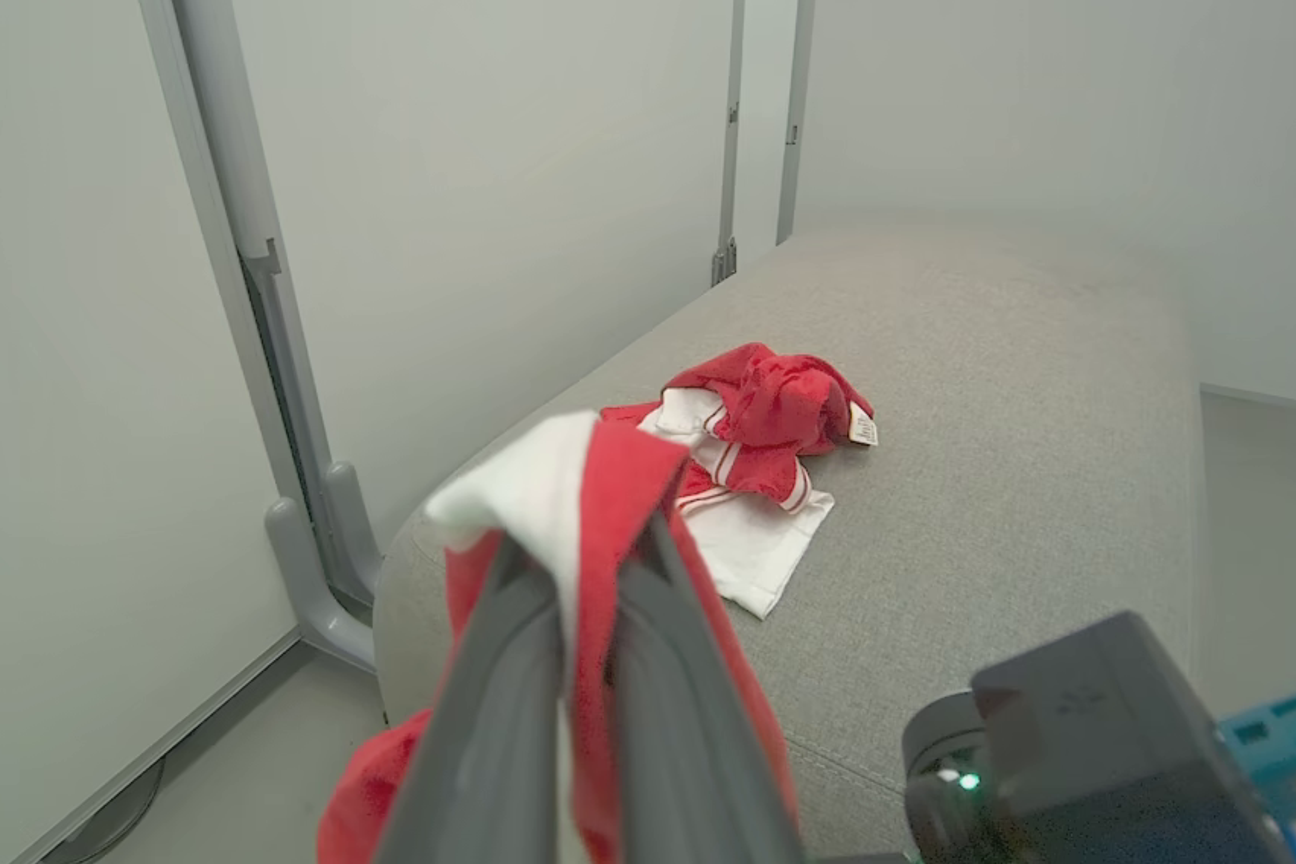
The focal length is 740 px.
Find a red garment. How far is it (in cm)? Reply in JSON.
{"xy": [782, 423], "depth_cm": 48.5}
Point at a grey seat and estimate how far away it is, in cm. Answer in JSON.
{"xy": [1012, 527], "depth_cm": 50.4}
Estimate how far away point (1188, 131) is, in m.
1.158
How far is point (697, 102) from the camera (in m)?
1.346
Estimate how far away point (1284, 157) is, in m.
1.116
